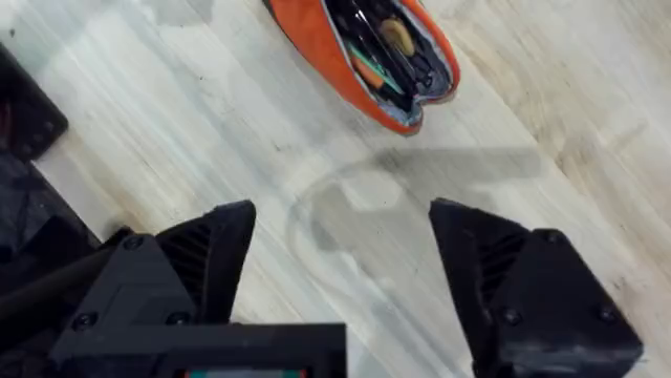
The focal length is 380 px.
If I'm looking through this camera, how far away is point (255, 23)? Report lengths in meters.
Approx. 0.406 m.
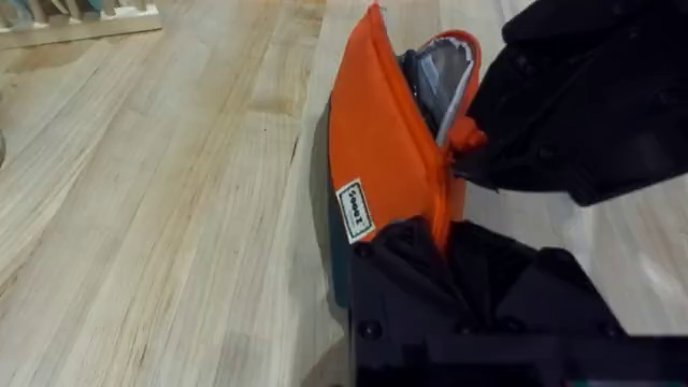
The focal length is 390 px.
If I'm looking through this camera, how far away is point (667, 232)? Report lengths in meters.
Approx. 0.345 m.
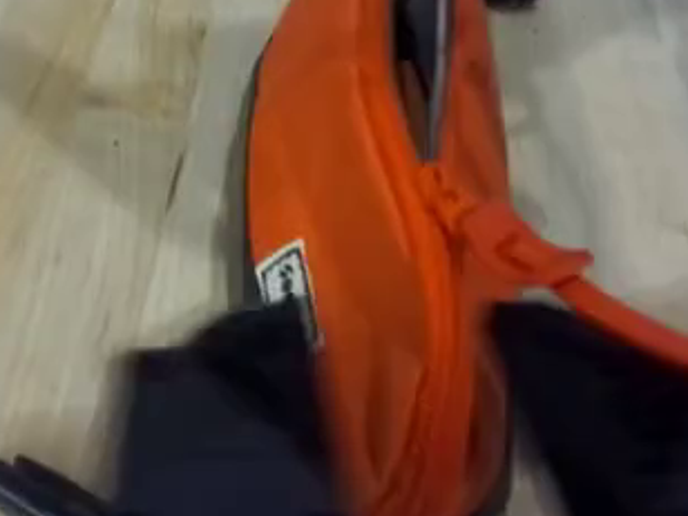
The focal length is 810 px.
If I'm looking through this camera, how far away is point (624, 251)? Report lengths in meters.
Approx. 0.344 m.
